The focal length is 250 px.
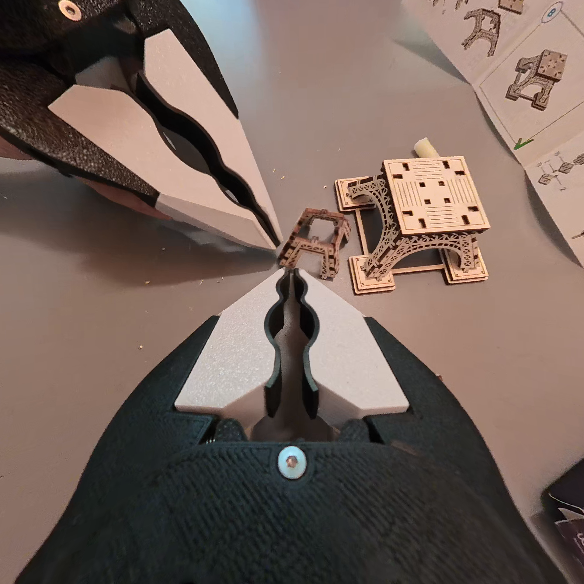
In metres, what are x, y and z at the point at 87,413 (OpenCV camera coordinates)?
(-0.113, 0.067, 0.135)

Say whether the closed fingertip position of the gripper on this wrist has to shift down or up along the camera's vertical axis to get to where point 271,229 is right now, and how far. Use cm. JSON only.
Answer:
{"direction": "up", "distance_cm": 2.1}

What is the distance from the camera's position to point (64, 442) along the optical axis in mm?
131

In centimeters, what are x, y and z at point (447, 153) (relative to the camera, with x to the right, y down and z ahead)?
(11.7, -10.4, 18.4)

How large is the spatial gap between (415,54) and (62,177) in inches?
11.99

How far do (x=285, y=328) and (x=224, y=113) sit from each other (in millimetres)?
115

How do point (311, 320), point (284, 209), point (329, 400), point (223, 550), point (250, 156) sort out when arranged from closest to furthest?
point (223, 550) < point (329, 400) < point (311, 320) < point (250, 156) < point (284, 209)

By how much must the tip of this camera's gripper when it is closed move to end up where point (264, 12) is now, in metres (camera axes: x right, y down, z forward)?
(-0.026, -0.250, 0.079)

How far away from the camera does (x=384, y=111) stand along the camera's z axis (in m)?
0.197

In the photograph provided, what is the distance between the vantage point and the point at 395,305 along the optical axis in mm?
152

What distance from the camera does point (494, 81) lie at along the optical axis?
0.617 ft

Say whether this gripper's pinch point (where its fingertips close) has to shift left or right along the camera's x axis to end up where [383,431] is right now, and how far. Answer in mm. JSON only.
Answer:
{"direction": "right", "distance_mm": 22}

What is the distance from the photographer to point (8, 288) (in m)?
0.155

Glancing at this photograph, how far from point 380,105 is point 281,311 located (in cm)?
19.9

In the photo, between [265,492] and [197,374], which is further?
[197,374]

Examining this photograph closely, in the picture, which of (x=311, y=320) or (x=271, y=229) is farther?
(x=271, y=229)

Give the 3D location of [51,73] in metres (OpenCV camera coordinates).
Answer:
(-0.085, -0.077, 0.086)

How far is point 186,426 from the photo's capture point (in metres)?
0.059

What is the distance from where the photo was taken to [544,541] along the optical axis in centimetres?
11.8

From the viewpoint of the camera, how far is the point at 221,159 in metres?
0.117

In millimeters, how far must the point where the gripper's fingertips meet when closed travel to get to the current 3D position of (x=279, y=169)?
82

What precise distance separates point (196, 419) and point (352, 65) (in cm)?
28.3

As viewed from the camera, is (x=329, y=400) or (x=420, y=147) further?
(x=420, y=147)

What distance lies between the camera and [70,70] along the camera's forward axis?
0.087 m

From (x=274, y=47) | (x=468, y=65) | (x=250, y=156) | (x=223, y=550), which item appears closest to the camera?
(x=223, y=550)

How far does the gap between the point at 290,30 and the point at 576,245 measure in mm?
286
